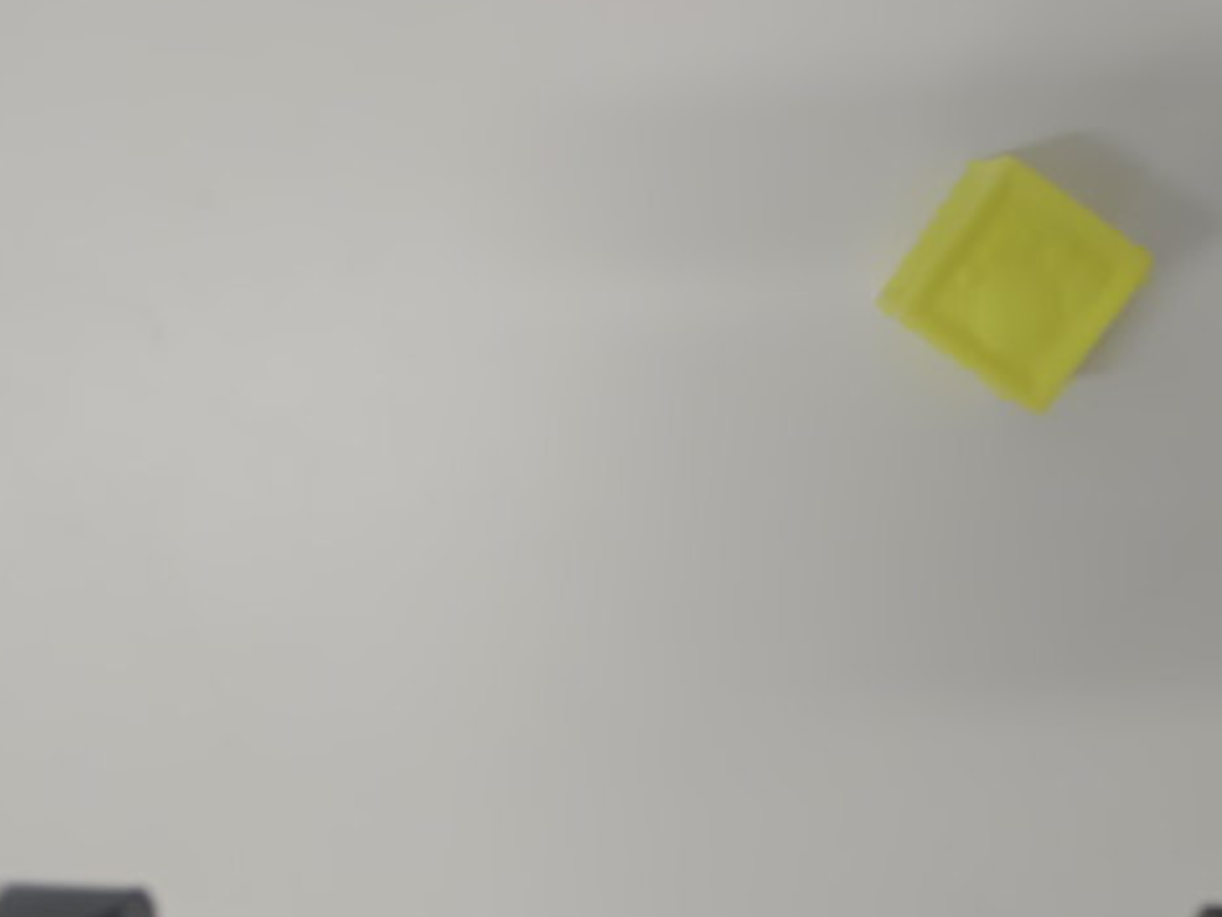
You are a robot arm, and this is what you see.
the yellow cube at (1016, 277) span across ... 6 cm.
